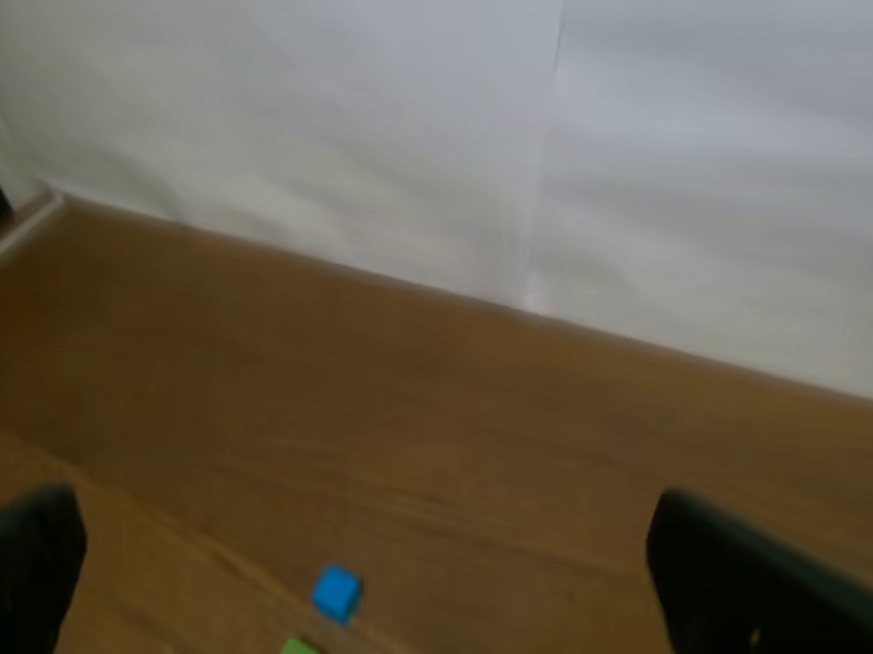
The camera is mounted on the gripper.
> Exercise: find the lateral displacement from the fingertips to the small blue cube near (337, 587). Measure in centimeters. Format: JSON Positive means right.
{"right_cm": -2.1}
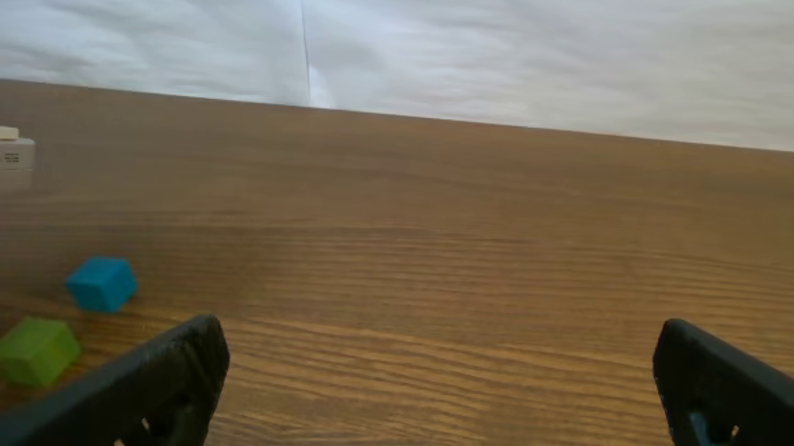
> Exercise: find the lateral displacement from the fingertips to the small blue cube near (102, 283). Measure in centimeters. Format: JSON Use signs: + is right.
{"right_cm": -22.8}
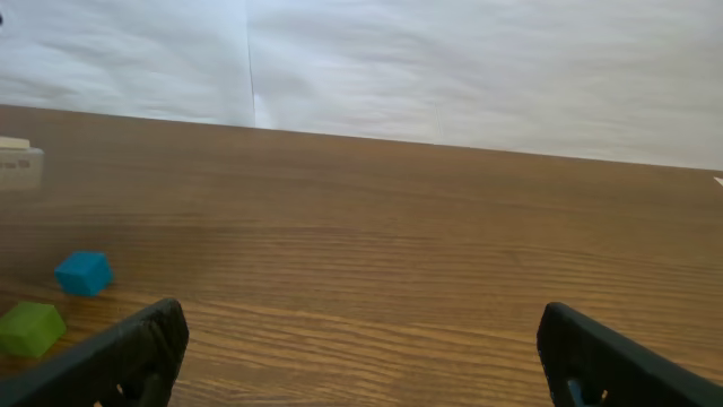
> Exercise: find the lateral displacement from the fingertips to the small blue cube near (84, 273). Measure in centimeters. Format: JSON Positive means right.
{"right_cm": -22.8}
